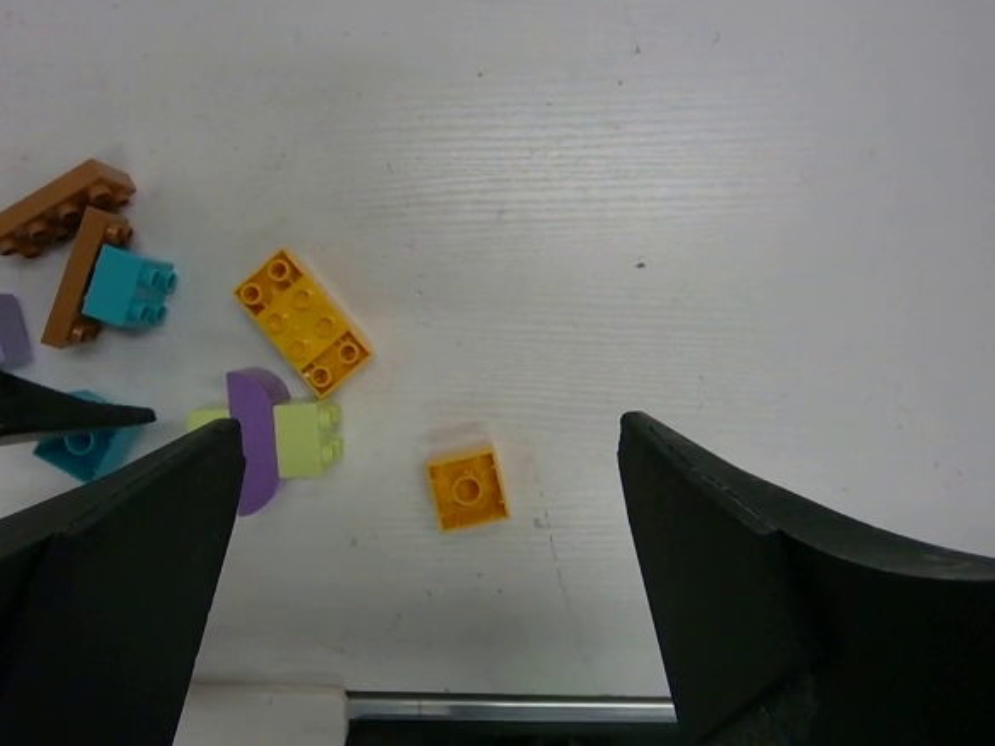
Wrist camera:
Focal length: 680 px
To pass between the brown brick seen at (x=46, y=217) and the small purple brick seen at (x=254, y=389) without going around either, which side of the brown brick seen at (x=46, y=217) should the fingers skim past, right or left?

right

If the brown brick seen at (x=46, y=217) were slid straight toward the pale yellow-green brick seen at (x=307, y=426), would it move right or left across the image?

right

In a sideways sweep starting at the far right edge of the camera view, does the gripper line up with the small purple brick seen at (x=254, y=389) after or before its current spot?

after

If this photo were cut into a left photo and a right photo, which one, right or left, would the pale yellow-green brick seen at (x=307, y=426) mostly fit into?

left

